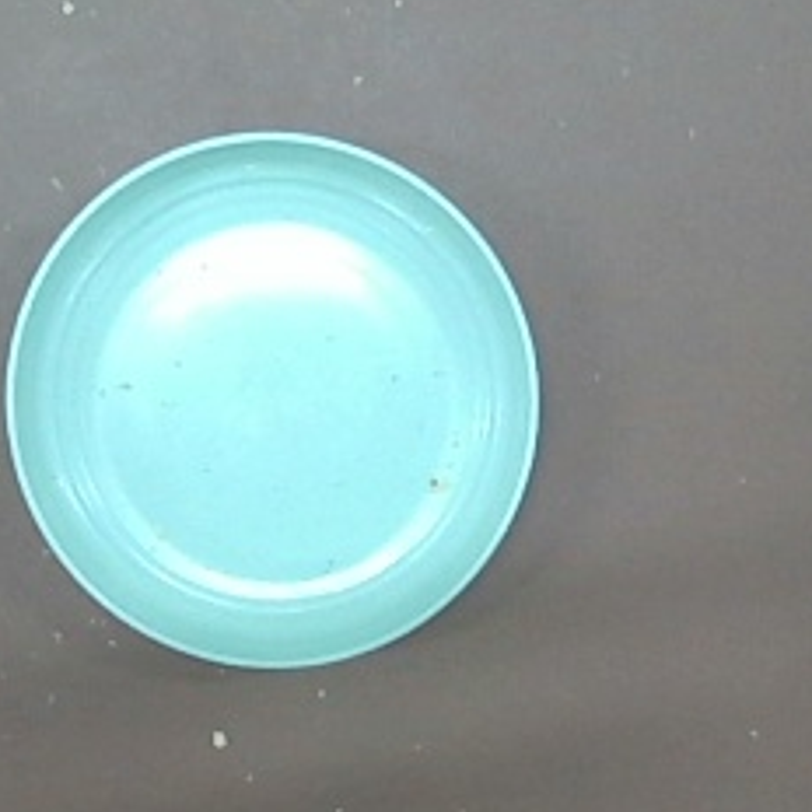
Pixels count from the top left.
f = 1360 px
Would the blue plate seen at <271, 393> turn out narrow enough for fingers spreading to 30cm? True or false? True
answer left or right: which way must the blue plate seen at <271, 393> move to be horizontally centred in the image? Right
